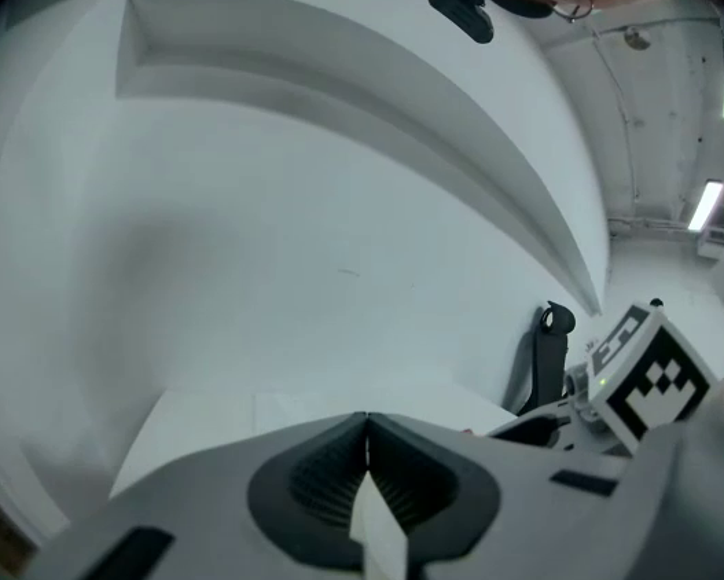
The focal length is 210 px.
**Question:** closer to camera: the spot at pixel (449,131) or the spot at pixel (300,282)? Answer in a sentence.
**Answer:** Depth-wise, of the spot at pixel (449,131) and the spot at pixel (300,282), the nearer is the spot at pixel (300,282).

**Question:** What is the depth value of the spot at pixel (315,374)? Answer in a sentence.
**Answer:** The z-distance from the camera to the spot at pixel (315,374) is 42.4 cm.

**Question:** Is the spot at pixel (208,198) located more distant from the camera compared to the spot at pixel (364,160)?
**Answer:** No

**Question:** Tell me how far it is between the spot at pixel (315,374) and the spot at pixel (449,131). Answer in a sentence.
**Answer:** From the spot at pixel (315,374) to the spot at pixel (449,131) it is 71.1 cm.

